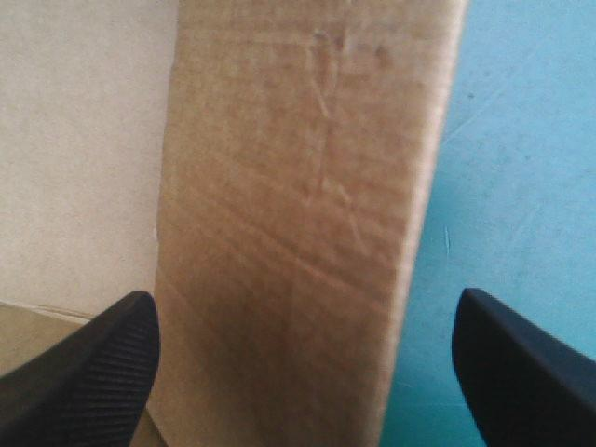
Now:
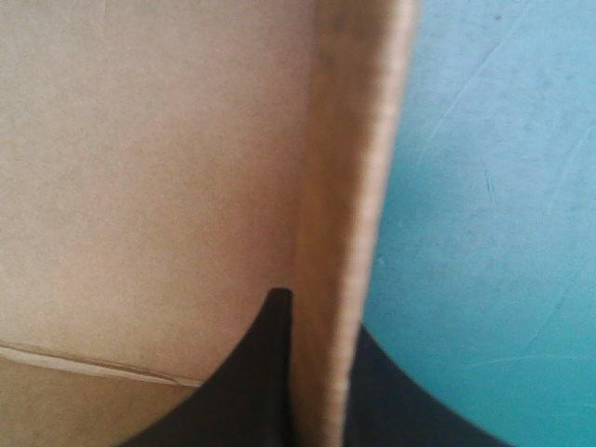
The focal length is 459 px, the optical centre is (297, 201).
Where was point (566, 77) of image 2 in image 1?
[524, 156]
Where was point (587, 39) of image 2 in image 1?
[546, 126]
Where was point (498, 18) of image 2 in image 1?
[471, 96]
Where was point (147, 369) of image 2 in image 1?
hidden
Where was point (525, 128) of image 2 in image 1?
[484, 194]
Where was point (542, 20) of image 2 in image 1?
[509, 104]
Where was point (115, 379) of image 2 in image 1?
hidden
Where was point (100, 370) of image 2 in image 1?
hidden
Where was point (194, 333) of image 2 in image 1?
hidden
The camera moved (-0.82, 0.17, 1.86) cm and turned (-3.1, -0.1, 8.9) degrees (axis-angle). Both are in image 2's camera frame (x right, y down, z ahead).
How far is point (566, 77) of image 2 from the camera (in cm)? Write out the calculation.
In image 1: (524, 156)
Lens distortion: small
With the camera's turn undone = (524, 156) rotated by (3.1, 0.1, -8.9) degrees = (515, 96)
Parallax in x = 515 - 566 = -51 px
Pixels from centre = 515 - 297 = 218 px
Depth = (focal length × move right - pixels from centre × move ahead) / parallax = (459 × (-0.82) - 218 × 1.86) / (-51) = (-376.38 - 405.48) / (-51) = -781.86 / (-51) = 15.3 cm
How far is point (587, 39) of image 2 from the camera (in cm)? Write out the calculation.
In image 1: (546, 126)
Lens distortion: small
With the camera's turn undone = (546, 126) rotated by (3.1, 0.1, -8.9) degrees = (533, 62)
Parallax in x = 533 - 587 = -54 px
Pixels from centre = 533 - 297 = 236 px
Depth = (focal length × move right - pixels from centre × move ahead) / parallax = (459 × (-0.82) - 236 × 1.86) / (-54) = (-376.38 - 438.96) / (-54) = -815.34 / (-54) = 15.1 cm
